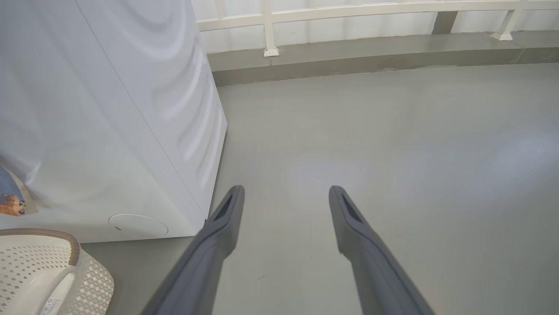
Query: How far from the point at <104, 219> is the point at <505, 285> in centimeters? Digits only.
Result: 69.6
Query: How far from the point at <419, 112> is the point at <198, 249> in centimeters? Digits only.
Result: 79.7
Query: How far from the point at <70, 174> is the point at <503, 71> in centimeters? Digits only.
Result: 137.7
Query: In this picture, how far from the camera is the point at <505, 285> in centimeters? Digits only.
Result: 32.1
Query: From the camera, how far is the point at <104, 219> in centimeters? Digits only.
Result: 38.0
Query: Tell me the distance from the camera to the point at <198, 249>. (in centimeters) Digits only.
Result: 6.4
